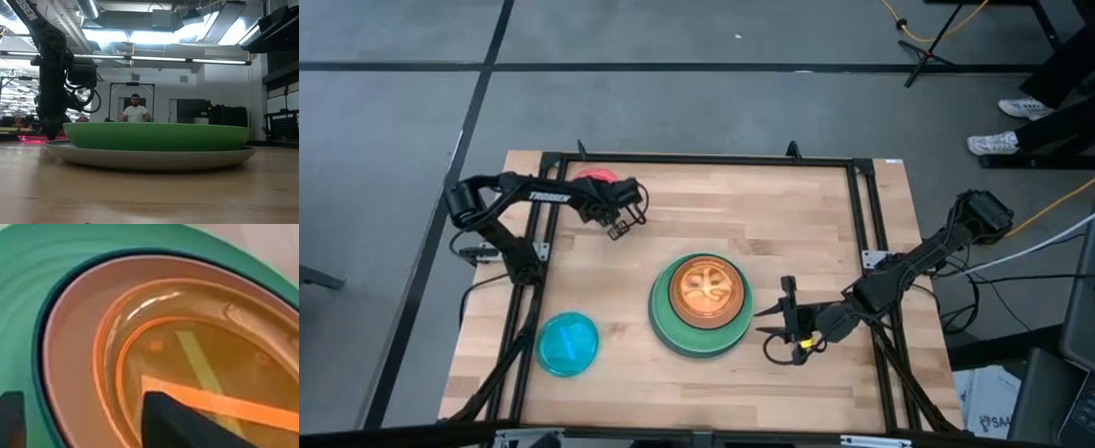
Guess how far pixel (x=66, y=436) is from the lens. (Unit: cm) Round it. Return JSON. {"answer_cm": 22}
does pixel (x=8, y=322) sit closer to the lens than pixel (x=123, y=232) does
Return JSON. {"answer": true}
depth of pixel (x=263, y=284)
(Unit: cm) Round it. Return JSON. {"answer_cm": 34}
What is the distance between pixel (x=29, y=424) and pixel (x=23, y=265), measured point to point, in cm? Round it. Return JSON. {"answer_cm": 10}
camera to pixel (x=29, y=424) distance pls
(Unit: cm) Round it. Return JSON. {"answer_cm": 22}
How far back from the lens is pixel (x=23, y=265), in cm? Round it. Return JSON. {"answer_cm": 29}
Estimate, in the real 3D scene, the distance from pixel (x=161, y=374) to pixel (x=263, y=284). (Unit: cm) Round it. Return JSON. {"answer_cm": 11}
